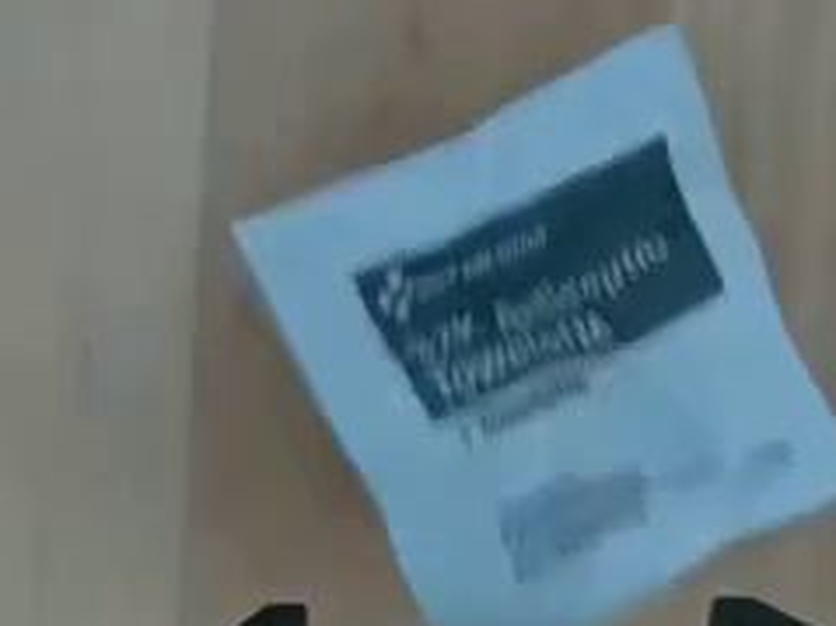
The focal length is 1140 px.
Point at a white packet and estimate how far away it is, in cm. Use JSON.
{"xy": [515, 288], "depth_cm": 11.5}
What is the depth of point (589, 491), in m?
0.12
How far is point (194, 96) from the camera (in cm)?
11.6
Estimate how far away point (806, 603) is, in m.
0.12
